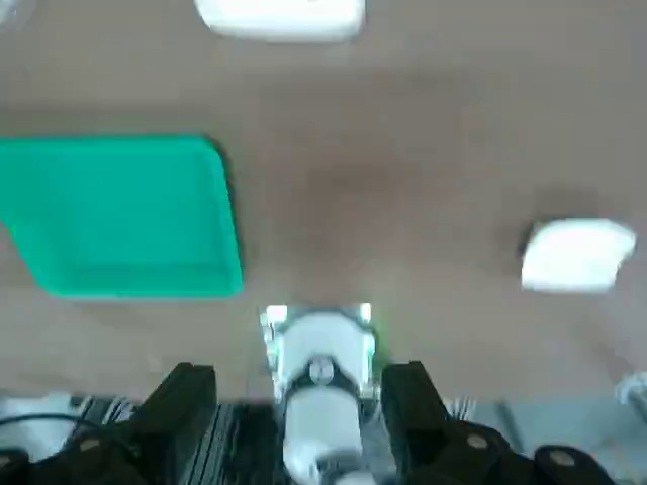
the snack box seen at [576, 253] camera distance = 22 inches
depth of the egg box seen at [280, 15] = 16 inches
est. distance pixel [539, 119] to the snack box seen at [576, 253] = 8 inches
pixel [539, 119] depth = 19 inches
